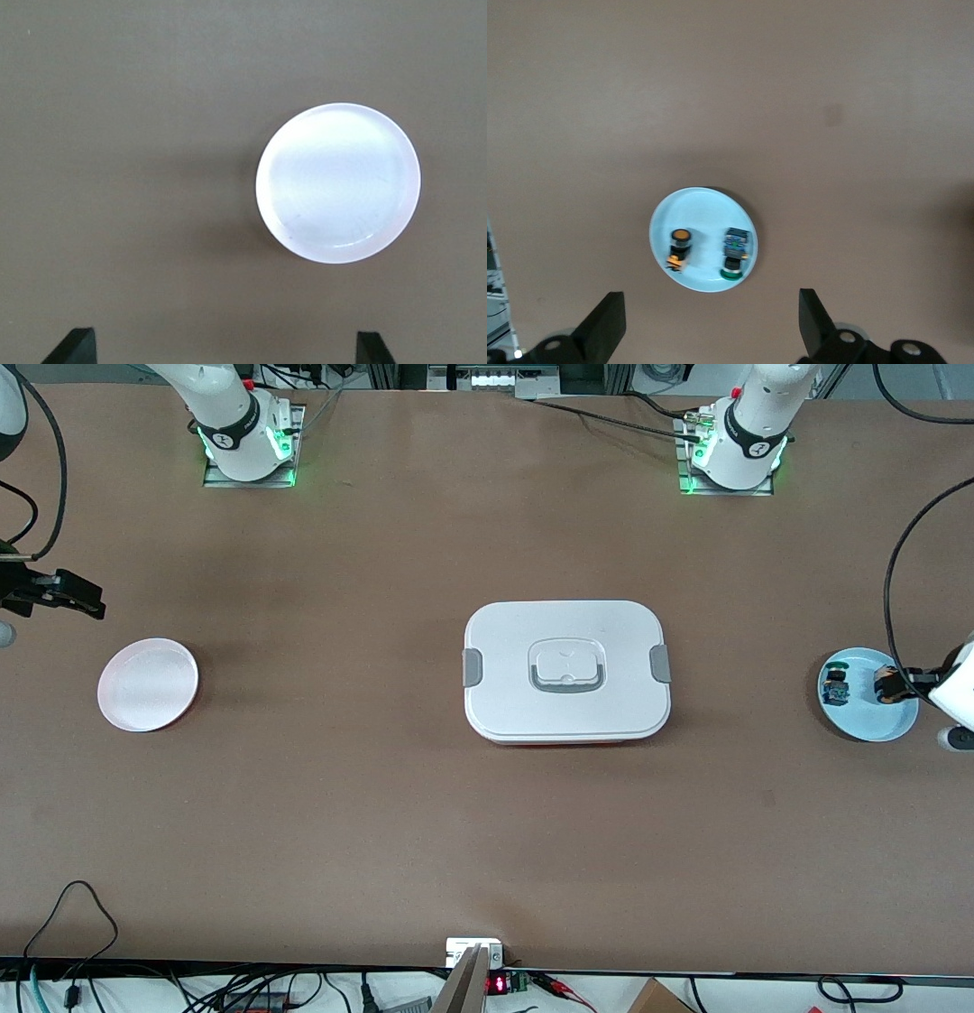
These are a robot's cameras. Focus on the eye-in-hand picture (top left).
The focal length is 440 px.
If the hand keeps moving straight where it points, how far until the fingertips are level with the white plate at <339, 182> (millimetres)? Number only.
351
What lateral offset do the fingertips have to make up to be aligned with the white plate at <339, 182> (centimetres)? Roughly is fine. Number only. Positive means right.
+11
